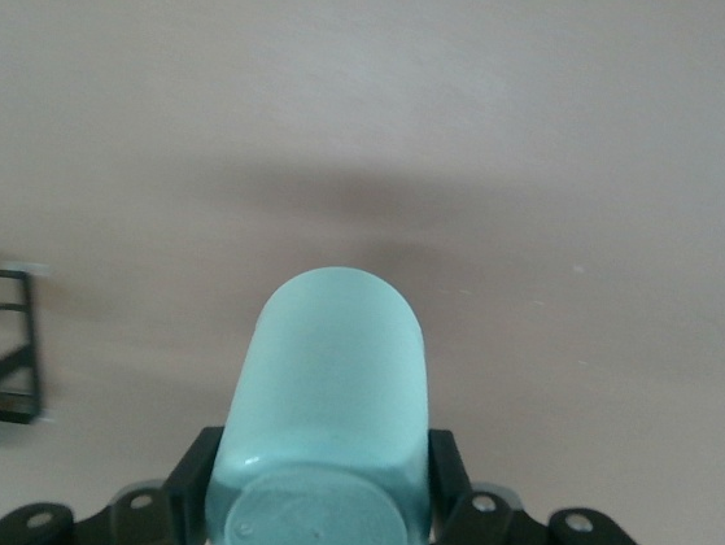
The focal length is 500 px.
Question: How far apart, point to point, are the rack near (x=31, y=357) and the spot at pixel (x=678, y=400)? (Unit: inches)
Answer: I get 21.2 inches.

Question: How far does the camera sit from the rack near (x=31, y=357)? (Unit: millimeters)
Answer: 410 millimeters from the camera.

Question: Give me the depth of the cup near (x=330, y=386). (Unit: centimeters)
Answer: Estimated at 13.8 centimeters.

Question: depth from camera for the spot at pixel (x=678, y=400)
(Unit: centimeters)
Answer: Its depth is about 41.5 centimeters.

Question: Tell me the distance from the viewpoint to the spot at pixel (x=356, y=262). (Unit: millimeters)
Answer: I'd say 389 millimeters.

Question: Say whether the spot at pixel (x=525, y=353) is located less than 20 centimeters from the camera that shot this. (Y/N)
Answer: N

